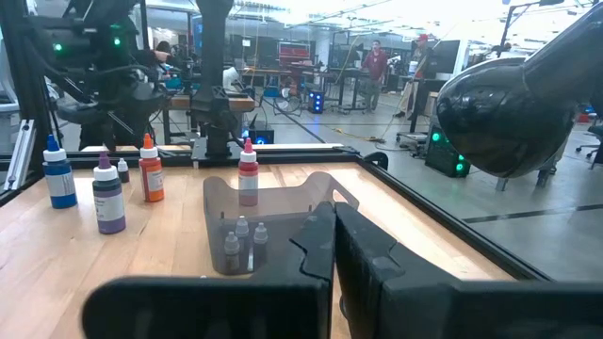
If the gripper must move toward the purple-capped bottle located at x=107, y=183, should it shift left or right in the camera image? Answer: Left.
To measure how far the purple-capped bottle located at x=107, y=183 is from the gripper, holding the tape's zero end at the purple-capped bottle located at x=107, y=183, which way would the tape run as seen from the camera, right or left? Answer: Right.
